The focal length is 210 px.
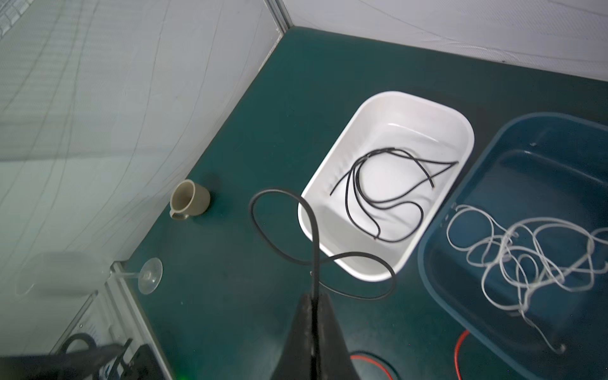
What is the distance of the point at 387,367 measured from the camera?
0.892ft

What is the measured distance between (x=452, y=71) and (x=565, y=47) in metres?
0.136

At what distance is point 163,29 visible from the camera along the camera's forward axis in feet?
1.364

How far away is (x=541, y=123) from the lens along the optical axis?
0.828ft

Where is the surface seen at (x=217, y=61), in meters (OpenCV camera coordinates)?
(-0.235, -0.275, 0.513)

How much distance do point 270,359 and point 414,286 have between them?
23.9 cm

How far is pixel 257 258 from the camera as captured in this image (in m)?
0.390

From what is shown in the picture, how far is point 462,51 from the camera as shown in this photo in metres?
0.387

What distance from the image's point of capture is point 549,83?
0.313m

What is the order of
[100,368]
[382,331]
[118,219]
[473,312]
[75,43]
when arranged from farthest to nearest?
[118,219], [75,43], [382,331], [473,312], [100,368]

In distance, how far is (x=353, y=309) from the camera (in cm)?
30.7

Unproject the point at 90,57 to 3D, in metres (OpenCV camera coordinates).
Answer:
(-0.381, -0.199, 0.360)

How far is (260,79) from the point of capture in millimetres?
562

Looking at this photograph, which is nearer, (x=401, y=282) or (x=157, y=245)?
(x=401, y=282)

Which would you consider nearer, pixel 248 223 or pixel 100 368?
pixel 100 368

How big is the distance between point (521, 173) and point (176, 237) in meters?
0.635

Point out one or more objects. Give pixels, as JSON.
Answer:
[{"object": "thin black cable", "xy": [362, 255]}]

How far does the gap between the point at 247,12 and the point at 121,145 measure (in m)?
0.406
